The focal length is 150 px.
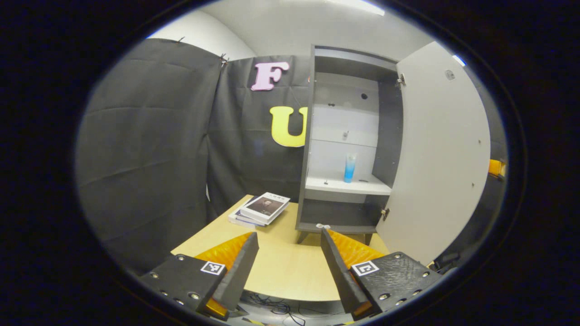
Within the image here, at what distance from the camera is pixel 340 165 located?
770 millimetres

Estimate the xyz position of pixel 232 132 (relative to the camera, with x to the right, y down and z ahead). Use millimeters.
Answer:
(-444, -292, 1044)

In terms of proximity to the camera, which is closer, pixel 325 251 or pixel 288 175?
pixel 325 251

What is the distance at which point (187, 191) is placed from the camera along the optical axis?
2.890ft

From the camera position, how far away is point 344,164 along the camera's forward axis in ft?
2.51

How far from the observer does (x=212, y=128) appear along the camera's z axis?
1039 mm

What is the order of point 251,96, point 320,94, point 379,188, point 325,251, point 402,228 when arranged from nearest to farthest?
point 325,251
point 402,228
point 379,188
point 320,94
point 251,96

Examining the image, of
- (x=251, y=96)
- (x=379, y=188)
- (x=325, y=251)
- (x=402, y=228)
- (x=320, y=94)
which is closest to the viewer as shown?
(x=325, y=251)

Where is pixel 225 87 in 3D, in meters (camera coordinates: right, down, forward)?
(-0.545, -0.751, 0.979)

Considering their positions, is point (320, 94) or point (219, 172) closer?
point (320, 94)

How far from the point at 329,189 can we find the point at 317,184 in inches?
1.99

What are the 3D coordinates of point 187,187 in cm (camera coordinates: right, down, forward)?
(-76.4, 18.6, 87.9)

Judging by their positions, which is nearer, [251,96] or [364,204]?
[364,204]

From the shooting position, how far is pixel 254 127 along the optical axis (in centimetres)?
103.3

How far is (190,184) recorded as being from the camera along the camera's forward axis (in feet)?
2.97

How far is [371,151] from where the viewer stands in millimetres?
724

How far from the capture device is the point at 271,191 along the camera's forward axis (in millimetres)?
1115

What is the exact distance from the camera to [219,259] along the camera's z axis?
0.273ft

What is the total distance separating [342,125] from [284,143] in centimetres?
44.8

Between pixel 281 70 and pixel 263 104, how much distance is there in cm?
37.7

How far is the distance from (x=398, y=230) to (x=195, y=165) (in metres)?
1.28

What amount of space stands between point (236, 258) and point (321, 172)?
26.11 inches

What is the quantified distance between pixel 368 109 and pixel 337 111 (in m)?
0.19
